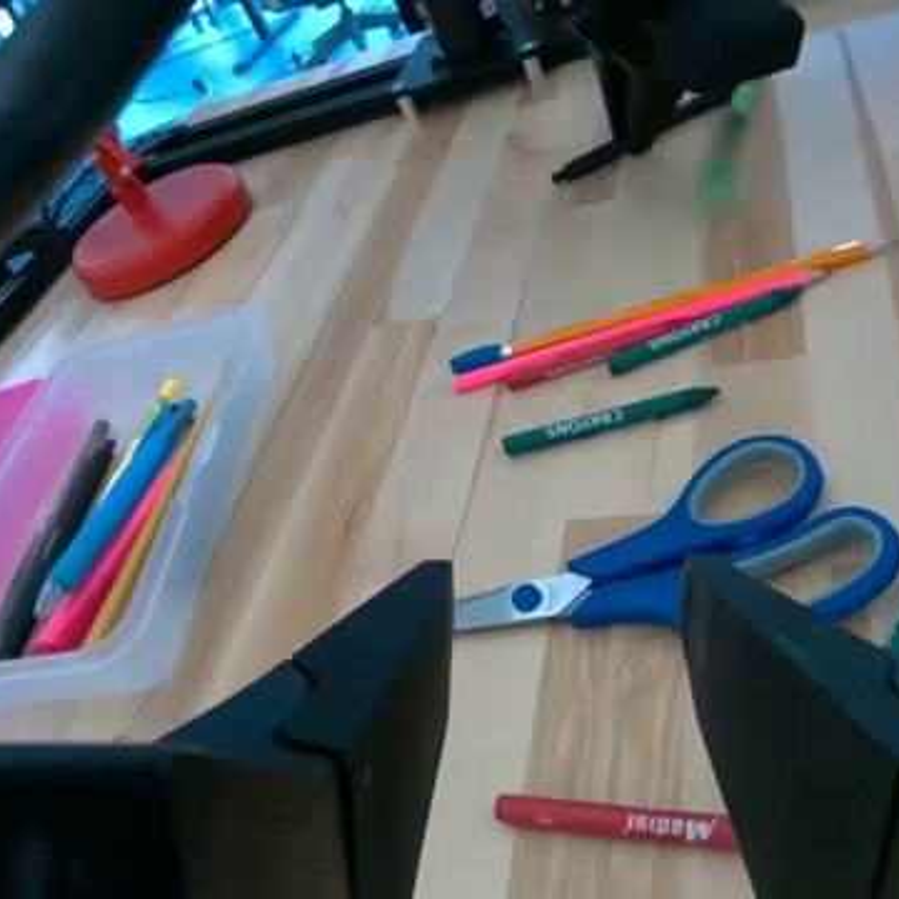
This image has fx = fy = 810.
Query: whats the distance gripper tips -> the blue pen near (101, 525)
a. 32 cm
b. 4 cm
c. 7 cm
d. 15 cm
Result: a.
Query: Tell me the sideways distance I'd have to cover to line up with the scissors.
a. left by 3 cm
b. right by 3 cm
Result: b.
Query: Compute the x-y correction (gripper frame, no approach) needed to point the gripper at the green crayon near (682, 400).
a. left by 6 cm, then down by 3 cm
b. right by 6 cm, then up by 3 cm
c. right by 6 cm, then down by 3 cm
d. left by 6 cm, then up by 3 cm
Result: c.
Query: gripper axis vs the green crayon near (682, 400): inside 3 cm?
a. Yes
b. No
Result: b.
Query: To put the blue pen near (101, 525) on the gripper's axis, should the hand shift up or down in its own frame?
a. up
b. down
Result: b.
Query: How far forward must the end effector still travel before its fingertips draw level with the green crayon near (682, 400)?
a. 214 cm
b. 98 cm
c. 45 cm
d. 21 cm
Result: d.
